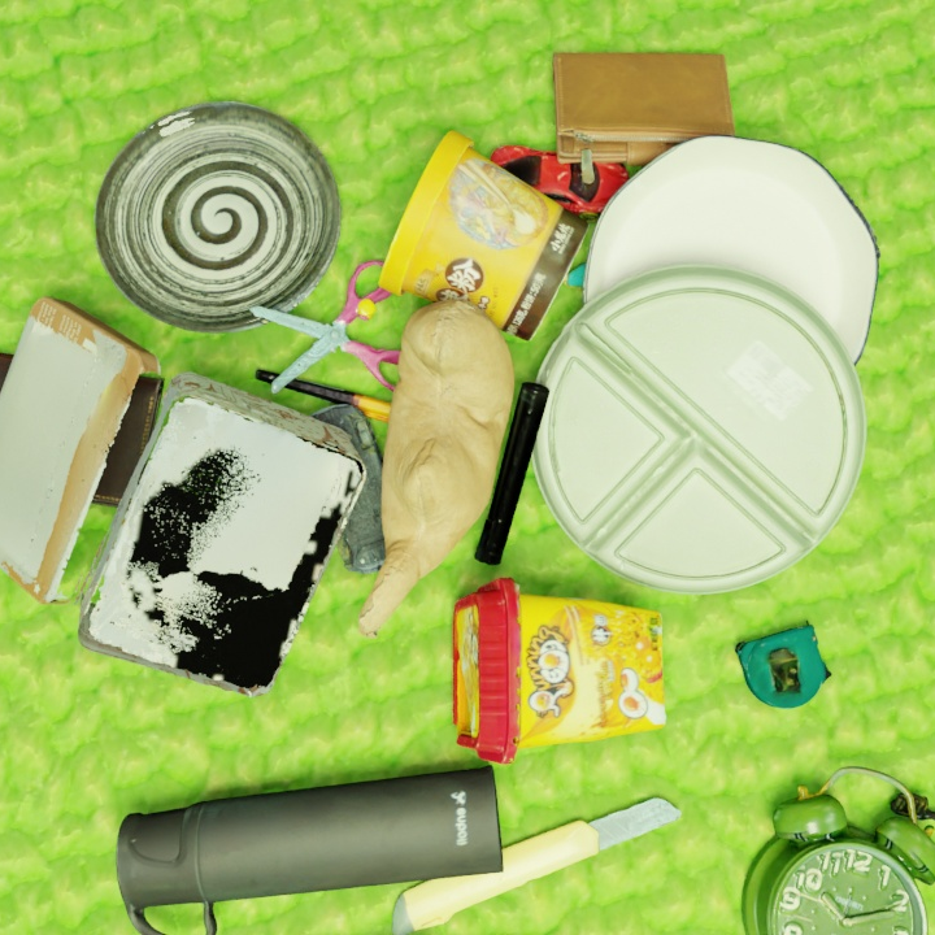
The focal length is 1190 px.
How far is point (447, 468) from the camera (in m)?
0.739
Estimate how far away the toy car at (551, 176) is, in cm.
87.9
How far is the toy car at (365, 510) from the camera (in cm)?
83.4
